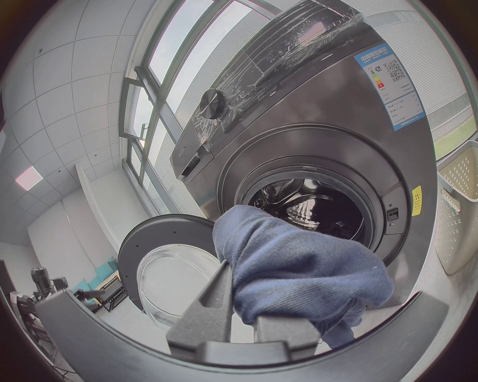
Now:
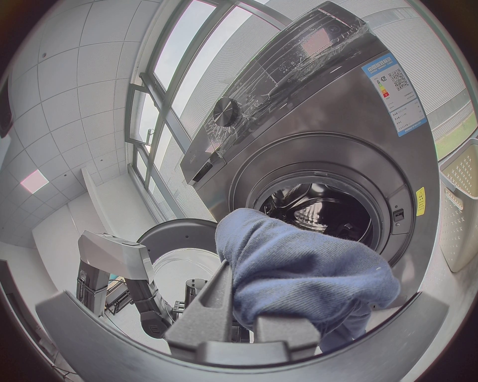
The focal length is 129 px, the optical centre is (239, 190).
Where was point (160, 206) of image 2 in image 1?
[154, 202]
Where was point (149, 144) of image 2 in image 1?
[143, 139]
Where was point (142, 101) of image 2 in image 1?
[137, 95]
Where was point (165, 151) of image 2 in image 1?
[160, 146]
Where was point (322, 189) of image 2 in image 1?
[315, 186]
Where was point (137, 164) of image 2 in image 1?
[132, 159]
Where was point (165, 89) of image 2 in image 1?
[160, 83]
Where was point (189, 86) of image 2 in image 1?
[183, 80]
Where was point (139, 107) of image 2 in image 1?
[134, 101]
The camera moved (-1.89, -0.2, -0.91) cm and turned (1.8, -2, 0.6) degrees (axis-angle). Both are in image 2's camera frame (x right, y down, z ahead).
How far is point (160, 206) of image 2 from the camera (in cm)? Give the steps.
In image 1: (154, 202)
Lens distortion: too large to triangulate
Depth by eye ≈ 325.2 cm
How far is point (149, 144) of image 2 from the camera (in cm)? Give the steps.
In image 1: (143, 139)
Lens distortion: too large to triangulate
Depth by eye ≈ 209.3 cm
